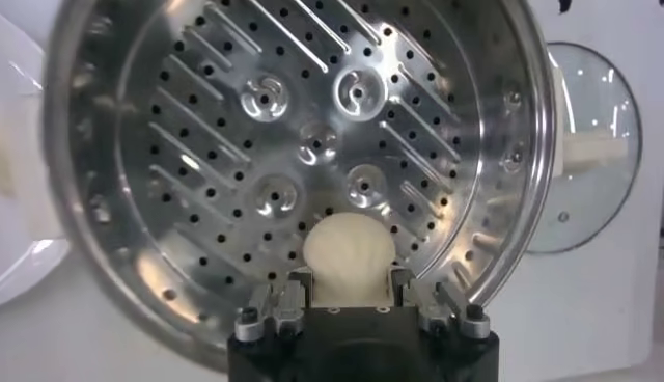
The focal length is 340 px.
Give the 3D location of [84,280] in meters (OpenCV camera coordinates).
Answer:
(-0.283, 0.094, 0.382)

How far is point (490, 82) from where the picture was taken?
10.09 inches

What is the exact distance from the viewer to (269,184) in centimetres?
26.0

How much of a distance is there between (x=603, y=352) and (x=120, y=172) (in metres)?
0.699

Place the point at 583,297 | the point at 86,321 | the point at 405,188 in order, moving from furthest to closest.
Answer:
1. the point at 583,297
2. the point at 86,321
3. the point at 405,188

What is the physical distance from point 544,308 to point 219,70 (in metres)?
0.538

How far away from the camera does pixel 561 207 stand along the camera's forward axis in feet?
1.591

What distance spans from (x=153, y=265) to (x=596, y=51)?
1.952ft

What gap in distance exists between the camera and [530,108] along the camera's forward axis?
0.230 meters

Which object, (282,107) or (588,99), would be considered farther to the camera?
(588,99)

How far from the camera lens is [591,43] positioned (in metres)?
0.467

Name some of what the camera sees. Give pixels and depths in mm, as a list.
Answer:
- perforated tray (302, 145): 263 mm

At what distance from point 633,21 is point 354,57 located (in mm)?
476

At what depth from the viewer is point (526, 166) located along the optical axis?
0.786 feet

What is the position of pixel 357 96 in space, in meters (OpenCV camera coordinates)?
(0.018, -0.079, 0.268)

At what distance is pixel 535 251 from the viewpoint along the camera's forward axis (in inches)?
19.06

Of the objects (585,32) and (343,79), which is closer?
(343,79)

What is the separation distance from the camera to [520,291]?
493 mm
